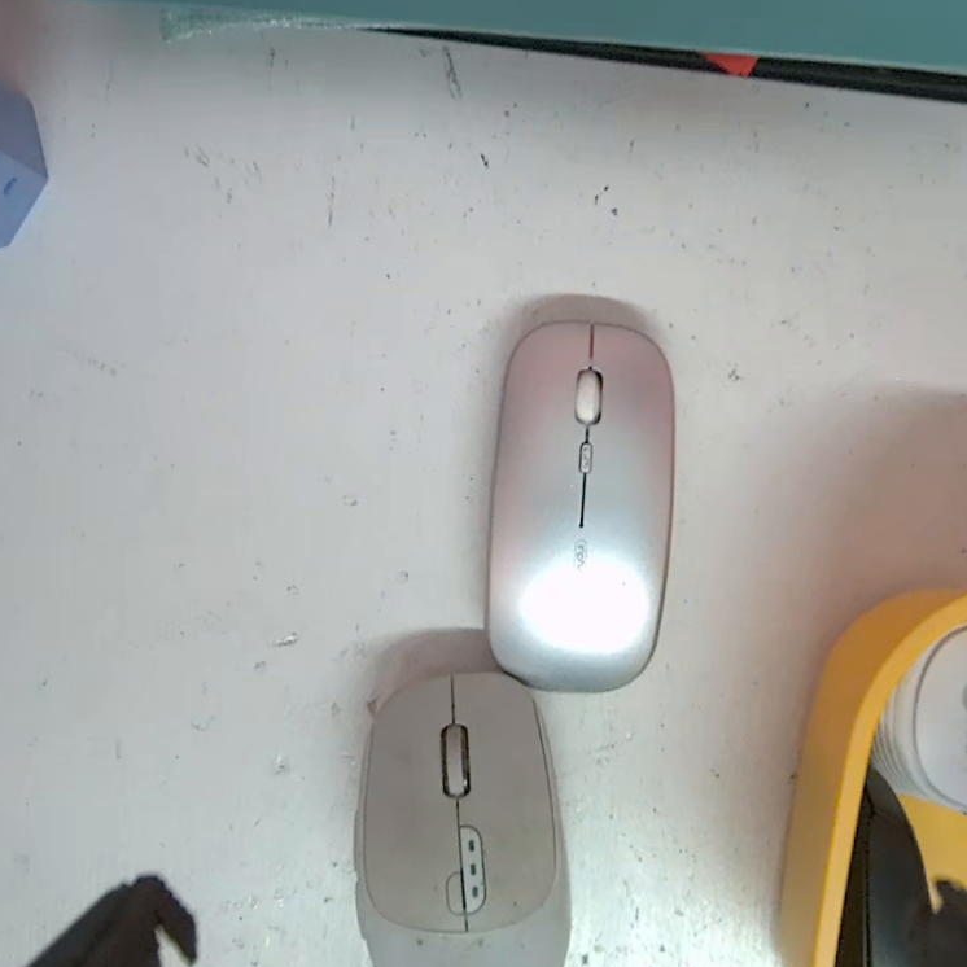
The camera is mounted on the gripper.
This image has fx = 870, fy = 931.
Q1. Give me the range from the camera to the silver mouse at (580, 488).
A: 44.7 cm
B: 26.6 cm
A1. B

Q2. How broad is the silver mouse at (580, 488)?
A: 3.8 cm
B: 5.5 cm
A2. B

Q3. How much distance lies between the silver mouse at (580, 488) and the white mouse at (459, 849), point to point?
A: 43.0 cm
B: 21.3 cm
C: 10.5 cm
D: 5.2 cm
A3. C

